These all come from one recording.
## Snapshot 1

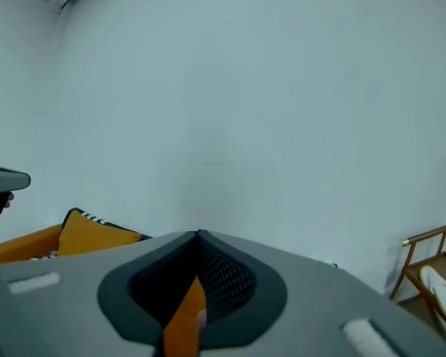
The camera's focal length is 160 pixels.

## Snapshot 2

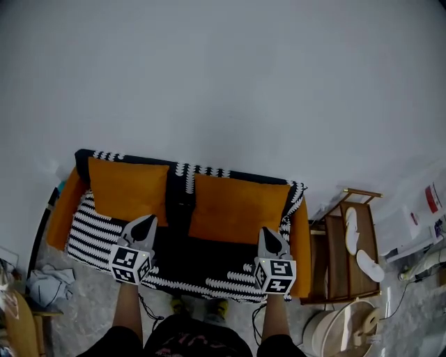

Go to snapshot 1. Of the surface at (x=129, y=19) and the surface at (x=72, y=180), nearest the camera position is the surface at (x=129, y=19).
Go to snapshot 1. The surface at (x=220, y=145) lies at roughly 20.1 inches from the camera.
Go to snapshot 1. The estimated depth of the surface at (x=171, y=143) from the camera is 21.4 inches.
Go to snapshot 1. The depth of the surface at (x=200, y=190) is 21.8 inches.
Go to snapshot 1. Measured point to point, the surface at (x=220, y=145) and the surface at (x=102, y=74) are 29.4 inches apart.
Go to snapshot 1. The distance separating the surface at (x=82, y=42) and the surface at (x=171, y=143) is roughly 41.5 inches.
